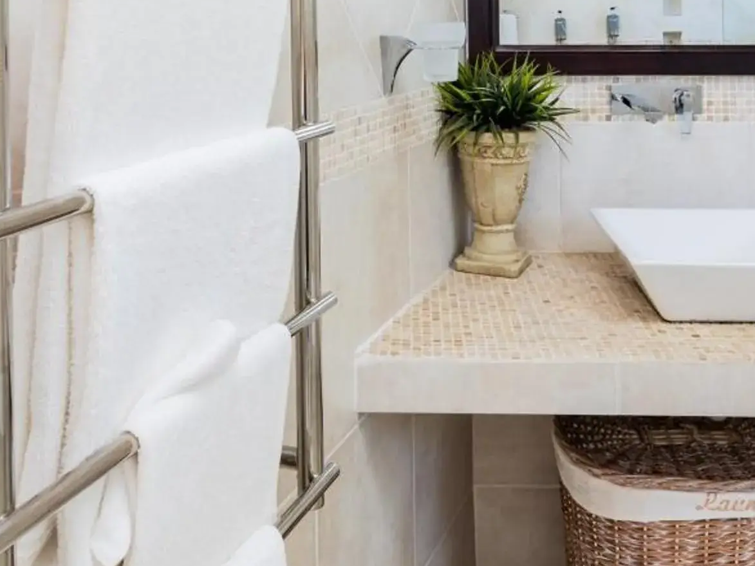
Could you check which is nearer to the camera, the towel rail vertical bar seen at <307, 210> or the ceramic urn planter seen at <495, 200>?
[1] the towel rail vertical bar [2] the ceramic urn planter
[1]
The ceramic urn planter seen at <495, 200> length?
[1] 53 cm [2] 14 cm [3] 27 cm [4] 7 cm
[3]
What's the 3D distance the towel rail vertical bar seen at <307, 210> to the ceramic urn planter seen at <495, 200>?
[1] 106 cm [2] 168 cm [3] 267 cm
[1]
